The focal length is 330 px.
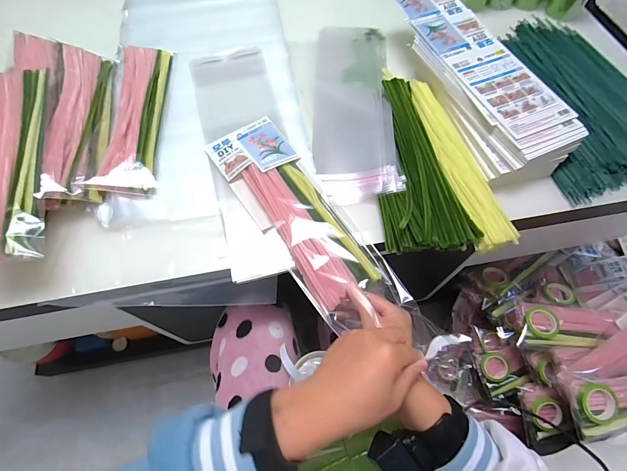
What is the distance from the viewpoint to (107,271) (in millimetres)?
429

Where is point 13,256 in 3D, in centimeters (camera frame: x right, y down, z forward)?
(-34.2, 2.4, 37.4)

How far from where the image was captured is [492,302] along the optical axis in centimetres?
71.1

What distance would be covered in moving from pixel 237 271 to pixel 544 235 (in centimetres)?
78.3

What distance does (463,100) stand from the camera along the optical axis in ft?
1.632

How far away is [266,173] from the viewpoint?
459 millimetres

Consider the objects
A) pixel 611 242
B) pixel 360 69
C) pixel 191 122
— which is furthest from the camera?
pixel 611 242

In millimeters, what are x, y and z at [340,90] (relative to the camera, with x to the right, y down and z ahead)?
(47, -253, 573)

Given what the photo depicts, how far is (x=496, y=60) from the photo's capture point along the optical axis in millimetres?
525

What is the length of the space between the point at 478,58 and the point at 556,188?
0.779ft

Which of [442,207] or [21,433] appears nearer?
[442,207]

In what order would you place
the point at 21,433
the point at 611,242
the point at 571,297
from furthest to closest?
the point at 611,242 → the point at 21,433 → the point at 571,297

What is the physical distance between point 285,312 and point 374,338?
29.7cm

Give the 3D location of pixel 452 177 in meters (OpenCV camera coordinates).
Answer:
(0.199, -0.083, 0.469)

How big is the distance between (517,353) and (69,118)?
0.957 m

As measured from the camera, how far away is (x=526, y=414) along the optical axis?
0.628 m

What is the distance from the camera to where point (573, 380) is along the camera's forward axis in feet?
1.808

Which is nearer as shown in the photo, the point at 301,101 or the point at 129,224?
the point at 129,224

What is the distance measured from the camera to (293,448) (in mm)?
237

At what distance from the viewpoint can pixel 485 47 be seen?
0.532m

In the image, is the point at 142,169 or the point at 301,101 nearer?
the point at 142,169

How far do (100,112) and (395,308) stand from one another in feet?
1.784

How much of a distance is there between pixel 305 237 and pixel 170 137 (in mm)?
282
